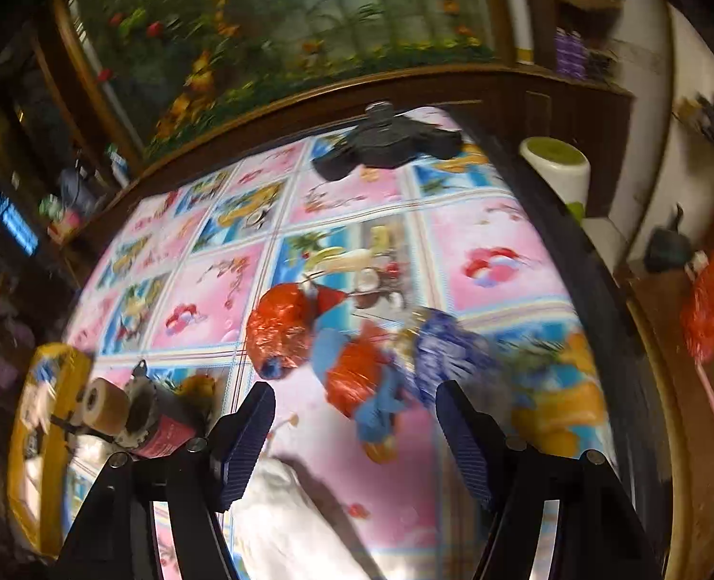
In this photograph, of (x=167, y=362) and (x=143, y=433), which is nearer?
(x=143, y=433)

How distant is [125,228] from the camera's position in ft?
1.71

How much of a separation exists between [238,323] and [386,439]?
159 mm

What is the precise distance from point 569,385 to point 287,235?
0.927 ft

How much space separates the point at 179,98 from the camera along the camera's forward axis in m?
0.91

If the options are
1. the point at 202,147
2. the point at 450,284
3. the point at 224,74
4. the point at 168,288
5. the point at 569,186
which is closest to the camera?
the point at 450,284

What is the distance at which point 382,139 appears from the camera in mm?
333

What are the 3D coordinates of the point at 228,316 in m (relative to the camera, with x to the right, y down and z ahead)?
(-0.116, 0.023, 0.250)

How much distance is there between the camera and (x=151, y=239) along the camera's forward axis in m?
0.44

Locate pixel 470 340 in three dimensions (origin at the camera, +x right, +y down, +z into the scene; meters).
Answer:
(0.062, 0.027, 0.150)

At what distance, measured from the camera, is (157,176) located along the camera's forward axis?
1.09m

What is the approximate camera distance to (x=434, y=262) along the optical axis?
0.23 m

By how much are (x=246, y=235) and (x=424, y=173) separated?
0.22 metres

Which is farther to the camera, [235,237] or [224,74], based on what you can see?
[224,74]

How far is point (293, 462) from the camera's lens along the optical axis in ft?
0.51

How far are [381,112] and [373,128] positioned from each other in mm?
83

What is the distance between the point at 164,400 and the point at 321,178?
12.21 inches

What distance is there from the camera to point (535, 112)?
86.8 cm

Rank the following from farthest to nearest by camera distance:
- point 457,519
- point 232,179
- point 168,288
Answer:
point 232,179 > point 168,288 > point 457,519

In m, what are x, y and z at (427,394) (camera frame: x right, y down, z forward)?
(0.037, 0.054, 0.146)

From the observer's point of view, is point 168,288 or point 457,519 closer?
point 457,519

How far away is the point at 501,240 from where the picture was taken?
0.22m

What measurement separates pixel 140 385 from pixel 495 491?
20.8 cm
